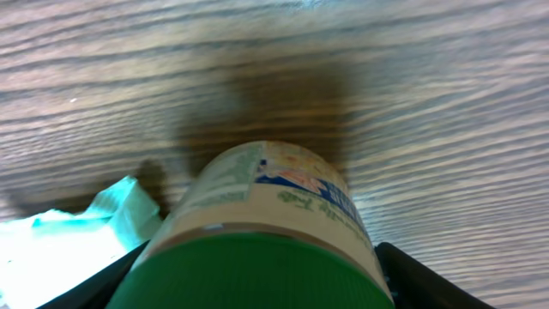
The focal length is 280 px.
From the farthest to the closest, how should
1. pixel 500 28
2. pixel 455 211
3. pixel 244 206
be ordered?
pixel 455 211 > pixel 500 28 > pixel 244 206

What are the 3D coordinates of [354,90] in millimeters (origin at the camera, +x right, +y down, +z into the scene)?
(30, -23, 102)

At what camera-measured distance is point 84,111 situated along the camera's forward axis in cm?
11.1

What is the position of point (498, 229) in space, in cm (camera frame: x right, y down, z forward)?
(9.7, 3.3, 11.8)

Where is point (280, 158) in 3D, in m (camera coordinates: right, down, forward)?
(0.003, 0.002, 0.092)

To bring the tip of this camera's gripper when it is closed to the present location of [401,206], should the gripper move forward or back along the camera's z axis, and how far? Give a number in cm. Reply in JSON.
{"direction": "forward", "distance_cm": 2.2}

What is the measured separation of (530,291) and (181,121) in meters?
0.174

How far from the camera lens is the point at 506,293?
0.423ft

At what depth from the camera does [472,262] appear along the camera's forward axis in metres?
0.124

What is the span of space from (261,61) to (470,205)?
0.103 meters

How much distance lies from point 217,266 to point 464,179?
10.5 cm

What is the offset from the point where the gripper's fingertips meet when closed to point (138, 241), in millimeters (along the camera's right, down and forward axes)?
(-48, -3, 6)

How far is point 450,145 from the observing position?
0.107 metres

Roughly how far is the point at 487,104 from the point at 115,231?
0.461 feet

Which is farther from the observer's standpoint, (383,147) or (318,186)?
(383,147)

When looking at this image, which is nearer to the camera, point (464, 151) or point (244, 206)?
point (244, 206)

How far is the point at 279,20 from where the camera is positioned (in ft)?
0.313

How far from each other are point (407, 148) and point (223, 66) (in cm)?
7.7

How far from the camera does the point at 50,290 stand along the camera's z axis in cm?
10.7

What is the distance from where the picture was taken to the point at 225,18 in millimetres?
96

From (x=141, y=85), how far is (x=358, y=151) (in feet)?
0.287

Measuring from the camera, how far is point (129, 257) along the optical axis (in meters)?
0.077

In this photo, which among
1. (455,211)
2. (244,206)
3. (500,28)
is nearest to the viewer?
(244,206)

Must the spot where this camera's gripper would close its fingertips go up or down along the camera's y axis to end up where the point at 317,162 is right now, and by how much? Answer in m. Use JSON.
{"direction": "up", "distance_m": 0.031}

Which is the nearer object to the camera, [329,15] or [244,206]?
[244,206]

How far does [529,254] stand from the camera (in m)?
0.121

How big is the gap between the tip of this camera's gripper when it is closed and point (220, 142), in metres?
0.047
